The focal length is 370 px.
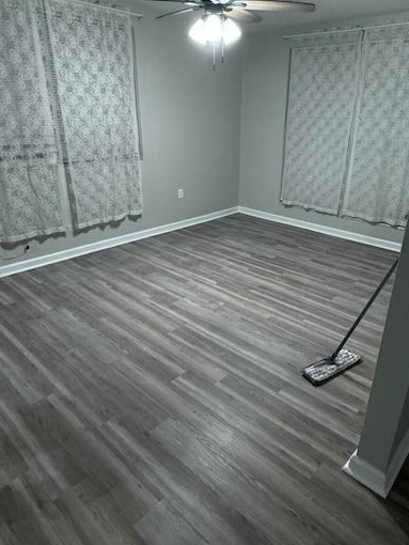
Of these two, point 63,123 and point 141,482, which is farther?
point 63,123

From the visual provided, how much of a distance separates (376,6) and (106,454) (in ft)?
13.6

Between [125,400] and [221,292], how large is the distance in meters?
1.36

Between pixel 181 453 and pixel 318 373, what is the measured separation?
89cm

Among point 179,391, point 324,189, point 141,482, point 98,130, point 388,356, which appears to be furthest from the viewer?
point 324,189

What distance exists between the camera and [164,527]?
138 cm

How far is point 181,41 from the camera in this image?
4017 millimetres

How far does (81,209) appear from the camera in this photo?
3.72 meters

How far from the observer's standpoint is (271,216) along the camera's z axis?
5.11 metres

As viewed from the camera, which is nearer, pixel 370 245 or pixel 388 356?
pixel 388 356

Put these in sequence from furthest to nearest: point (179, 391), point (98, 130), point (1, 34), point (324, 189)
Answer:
point (324, 189) > point (98, 130) > point (1, 34) > point (179, 391)

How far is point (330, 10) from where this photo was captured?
3423 millimetres

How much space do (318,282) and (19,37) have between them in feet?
10.3

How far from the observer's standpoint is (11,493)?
1542mm

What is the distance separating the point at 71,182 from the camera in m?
3.57

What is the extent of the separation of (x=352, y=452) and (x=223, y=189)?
161 inches

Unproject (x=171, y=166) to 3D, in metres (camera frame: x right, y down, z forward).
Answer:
(-0.37, -1.27, 4.40)

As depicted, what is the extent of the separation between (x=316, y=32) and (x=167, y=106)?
6.09 feet

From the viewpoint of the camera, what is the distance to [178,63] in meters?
4.08

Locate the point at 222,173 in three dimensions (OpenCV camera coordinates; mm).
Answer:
(274, -1378, 5063)

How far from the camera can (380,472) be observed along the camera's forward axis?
1438 mm

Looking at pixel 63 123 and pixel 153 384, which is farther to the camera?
pixel 63 123

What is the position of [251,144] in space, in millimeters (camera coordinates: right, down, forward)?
(671, -1778, 5018)
